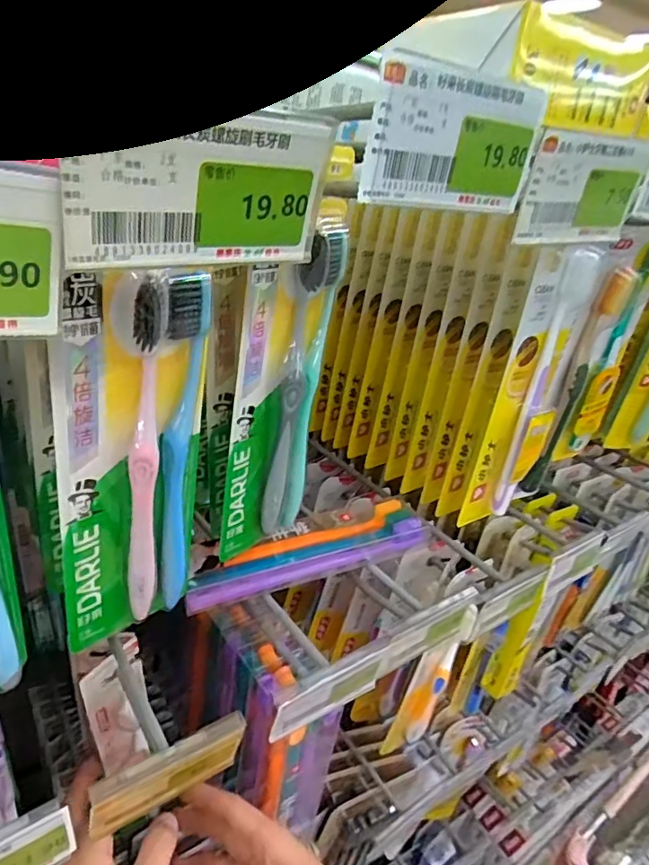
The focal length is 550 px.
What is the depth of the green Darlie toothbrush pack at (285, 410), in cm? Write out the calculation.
Edges: (321, 220), (261, 540)
Physical size: about 17.7 cm
Size in pixels = sqrt((321 - 261)^2 + (540 - 220)^2) = 326 px
Distance from the camera = focal length * physical size / size in pixels = 550 * 17.7 / 326 = 29.9 cm
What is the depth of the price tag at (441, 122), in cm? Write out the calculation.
Edges: (371, 125), (532, 155)
Physical size: about 5.5 cm
Size in pixels = sqrt((532 - 371)^2 + (155 - 125)^2) = 164 px
Distance from the camera = focal length * physical size / size in pixels = 550 * 5.5 / 164 = 18.4 cm
